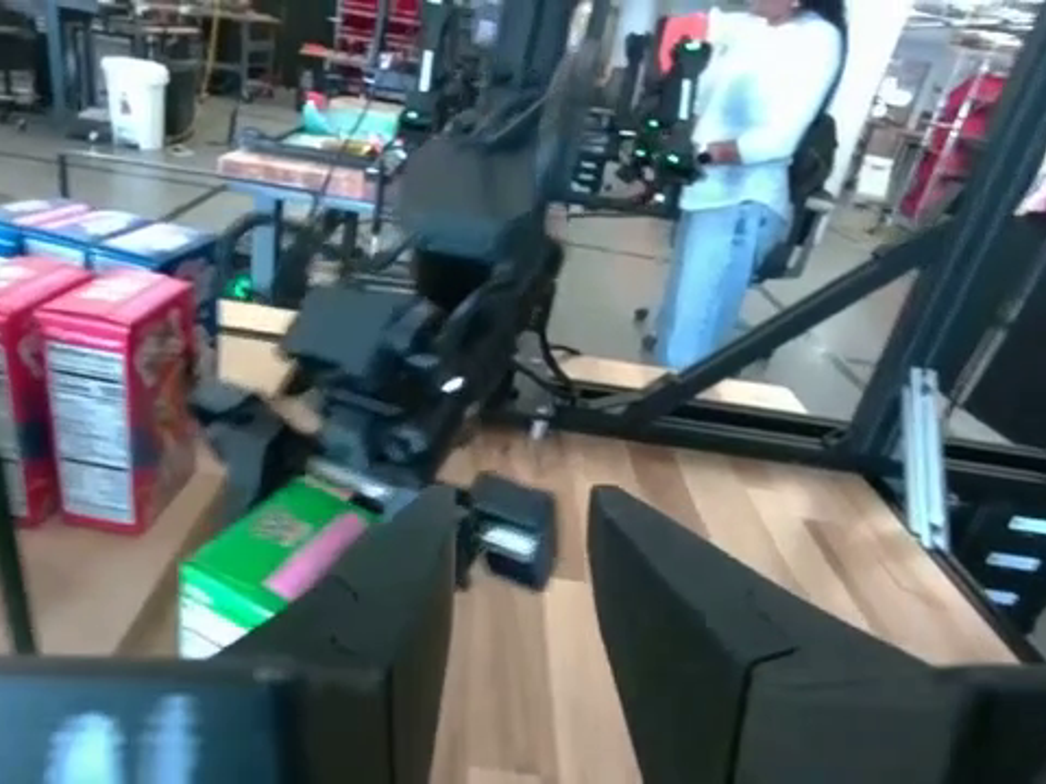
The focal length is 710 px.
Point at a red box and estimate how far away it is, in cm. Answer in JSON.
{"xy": [116, 327], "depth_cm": 31.9}
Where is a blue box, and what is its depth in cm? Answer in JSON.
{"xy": [168, 249], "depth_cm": 41.6}
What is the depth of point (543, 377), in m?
0.638
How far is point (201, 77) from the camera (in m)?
4.728
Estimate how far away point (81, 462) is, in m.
0.351
